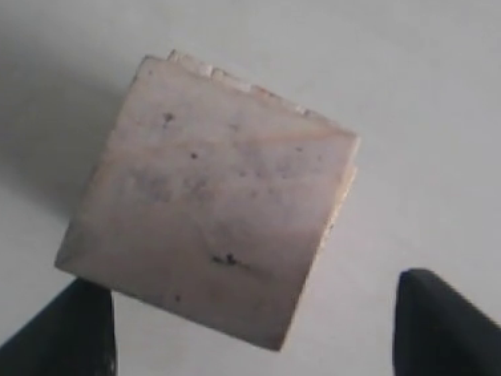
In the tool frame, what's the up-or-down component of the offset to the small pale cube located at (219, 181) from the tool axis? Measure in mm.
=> 28 up
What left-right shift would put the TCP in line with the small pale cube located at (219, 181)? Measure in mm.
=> 6 to the left
